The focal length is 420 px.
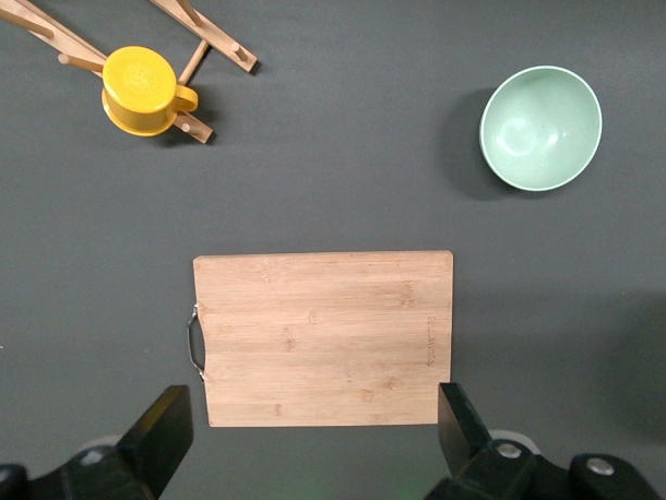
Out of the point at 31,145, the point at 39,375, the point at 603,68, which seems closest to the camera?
the point at 603,68

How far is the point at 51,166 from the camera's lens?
53.9 centimetres

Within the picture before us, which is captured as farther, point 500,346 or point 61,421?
point 61,421

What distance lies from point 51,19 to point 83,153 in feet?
0.500

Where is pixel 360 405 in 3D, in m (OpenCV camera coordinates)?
(0.038, 0.211, 0.571)

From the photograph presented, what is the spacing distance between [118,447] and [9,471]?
0.075ft

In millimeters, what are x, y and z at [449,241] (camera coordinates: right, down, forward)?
(149, -10, 540)

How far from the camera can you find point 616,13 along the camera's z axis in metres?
0.488

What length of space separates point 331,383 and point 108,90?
0.426 m

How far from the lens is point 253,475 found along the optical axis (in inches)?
23.78

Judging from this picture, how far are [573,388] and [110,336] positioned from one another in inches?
25.01

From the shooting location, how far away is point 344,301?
0.547 m

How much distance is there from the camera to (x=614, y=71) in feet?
1.635

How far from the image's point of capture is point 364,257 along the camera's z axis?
0.537 m

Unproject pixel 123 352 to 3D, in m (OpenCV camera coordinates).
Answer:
(-0.284, 0.139, 0.578)

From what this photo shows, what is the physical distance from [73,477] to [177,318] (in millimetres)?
493

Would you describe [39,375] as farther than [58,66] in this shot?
Yes

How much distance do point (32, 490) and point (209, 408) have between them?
51.5 cm

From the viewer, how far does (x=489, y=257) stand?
541 millimetres

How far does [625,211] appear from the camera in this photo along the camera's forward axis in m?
0.526

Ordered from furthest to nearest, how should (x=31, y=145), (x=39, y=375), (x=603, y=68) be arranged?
1. (x=39, y=375)
2. (x=31, y=145)
3. (x=603, y=68)

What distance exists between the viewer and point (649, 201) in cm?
52.3
